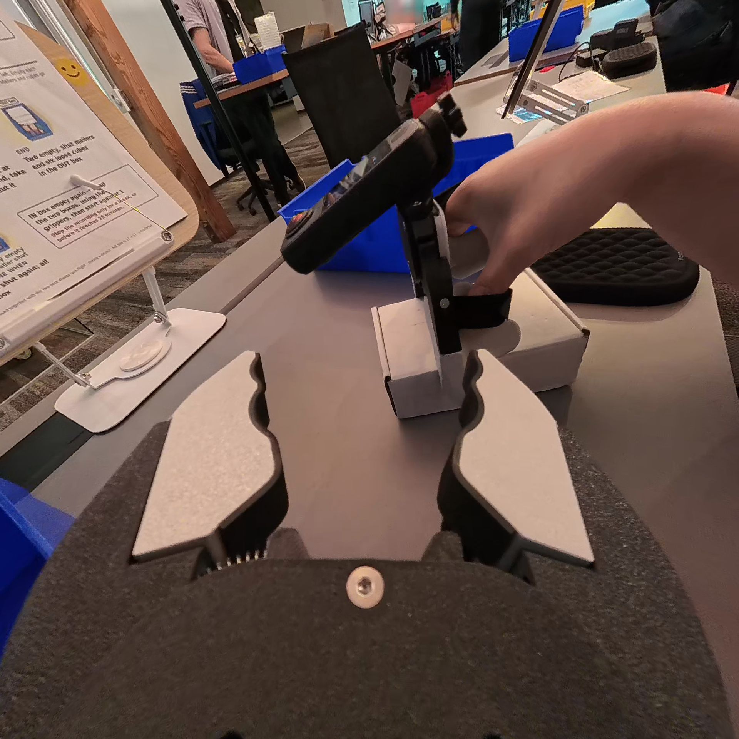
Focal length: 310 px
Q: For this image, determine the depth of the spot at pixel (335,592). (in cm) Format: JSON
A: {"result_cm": 4.9}
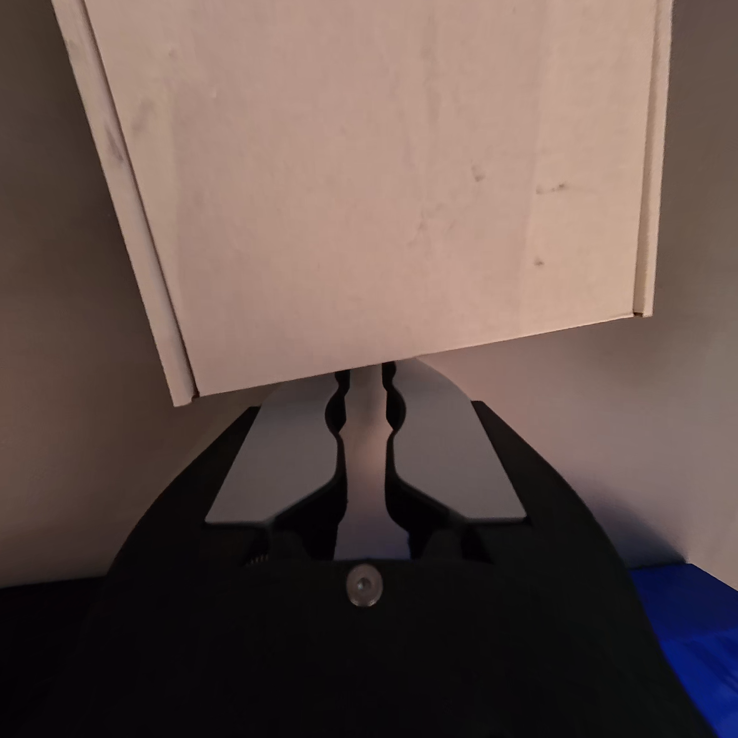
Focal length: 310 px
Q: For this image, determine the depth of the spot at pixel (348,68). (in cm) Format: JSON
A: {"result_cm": 7.4}
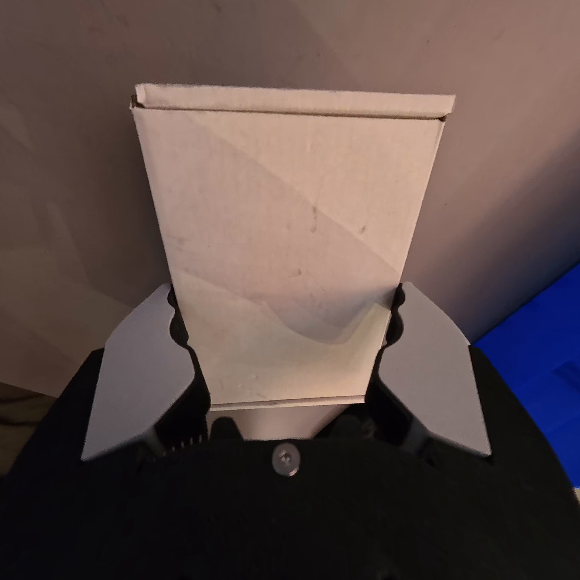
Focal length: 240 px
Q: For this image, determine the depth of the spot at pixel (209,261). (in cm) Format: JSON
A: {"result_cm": 10.4}
